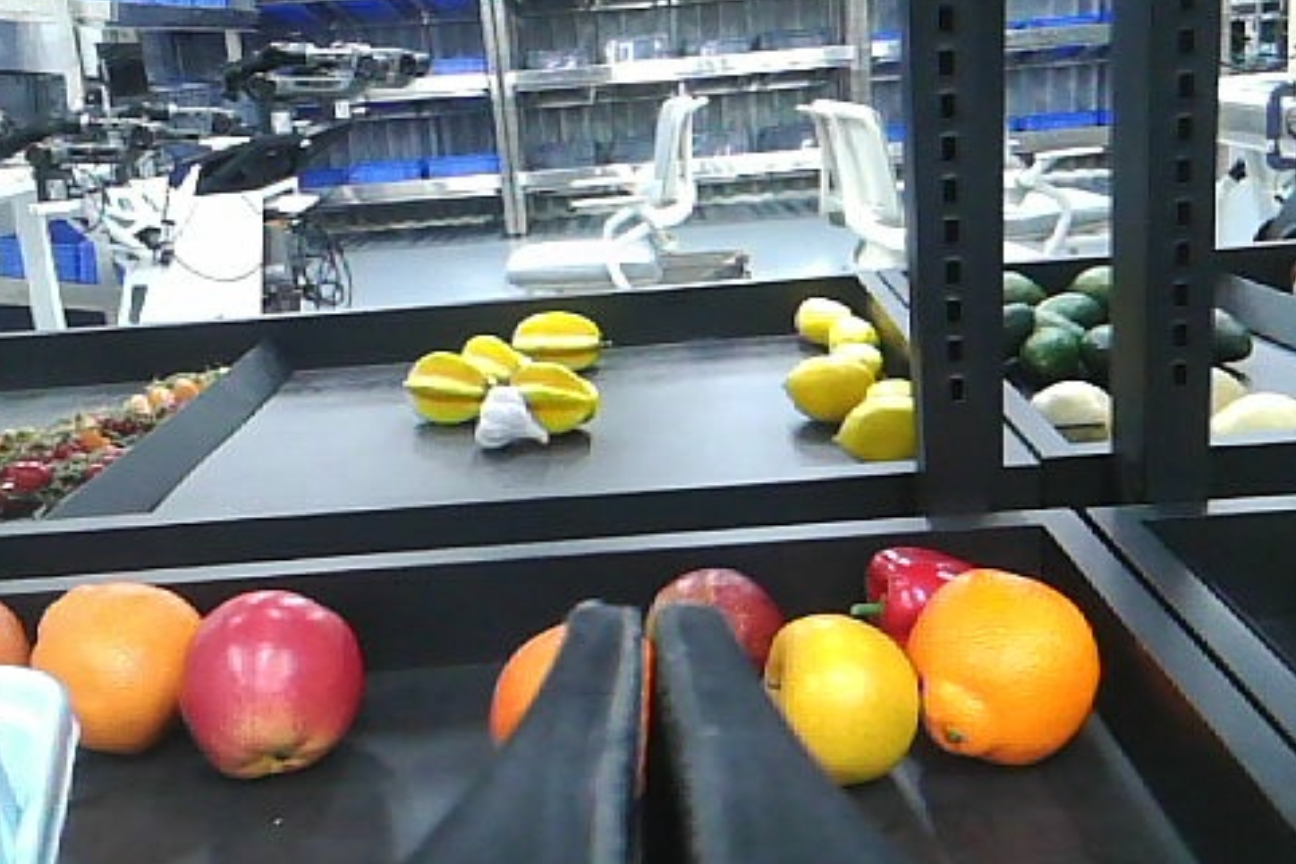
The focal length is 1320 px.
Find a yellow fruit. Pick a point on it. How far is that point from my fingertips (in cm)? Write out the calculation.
Where the fingertips would meet: at (669, 703), depth: about 12.0 cm
Yellow fruit: at (444, 385), depth: about 132.4 cm
Forward = object depth - fingertip depth = 132.4 - 12.0 = 120.4 cm
Right of the fingertips: about -22.5 cm
Down from the fingertips: about -1.8 cm
Distance = sqrt(forward^2 + right^2 + down^2) = sqrt(120.4^2 + (-22.5)^2 + (-1.8)^2) = 122.5 cm
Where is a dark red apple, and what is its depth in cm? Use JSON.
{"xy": [747, 594], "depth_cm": 74.8}
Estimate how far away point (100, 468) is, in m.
1.220
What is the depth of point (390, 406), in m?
1.425
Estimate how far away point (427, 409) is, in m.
1.335
